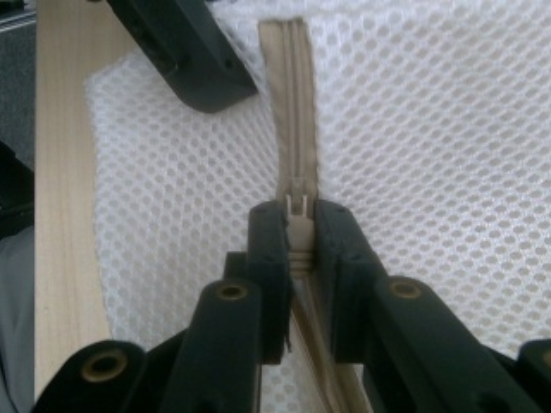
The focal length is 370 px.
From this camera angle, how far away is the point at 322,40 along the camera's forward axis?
0.107m

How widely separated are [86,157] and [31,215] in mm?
213

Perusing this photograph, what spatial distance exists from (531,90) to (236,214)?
0.354ft

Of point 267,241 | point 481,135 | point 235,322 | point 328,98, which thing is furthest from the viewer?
point 481,135

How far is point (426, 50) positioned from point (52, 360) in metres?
0.162

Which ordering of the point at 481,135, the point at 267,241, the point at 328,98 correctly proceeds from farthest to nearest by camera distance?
the point at 481,135 > the point at 328,98 > the point at 267,241

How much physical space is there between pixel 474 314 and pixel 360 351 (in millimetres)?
49

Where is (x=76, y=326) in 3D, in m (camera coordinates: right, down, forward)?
(-0.070, 0.042, 0.129)

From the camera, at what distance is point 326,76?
10.6cm

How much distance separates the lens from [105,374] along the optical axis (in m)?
0.055

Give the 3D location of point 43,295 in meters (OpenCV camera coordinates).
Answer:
(-0.085, 0.032, 0.133)

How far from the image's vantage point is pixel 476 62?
12.9cm

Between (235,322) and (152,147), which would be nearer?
(235,322)

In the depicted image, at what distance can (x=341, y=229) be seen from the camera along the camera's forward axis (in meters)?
0.088

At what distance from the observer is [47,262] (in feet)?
0.446

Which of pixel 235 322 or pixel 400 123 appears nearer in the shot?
pixel 235 322

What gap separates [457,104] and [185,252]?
105 millimetres

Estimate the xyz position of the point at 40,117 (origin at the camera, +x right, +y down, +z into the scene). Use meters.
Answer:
(-0.099, -0.037, 0.153)

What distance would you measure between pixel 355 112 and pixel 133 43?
0.104 m

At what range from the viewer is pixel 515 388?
0.161 ft

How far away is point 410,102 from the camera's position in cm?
11.9

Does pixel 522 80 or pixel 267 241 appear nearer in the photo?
pixel 267 241

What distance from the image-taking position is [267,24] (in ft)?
0.359
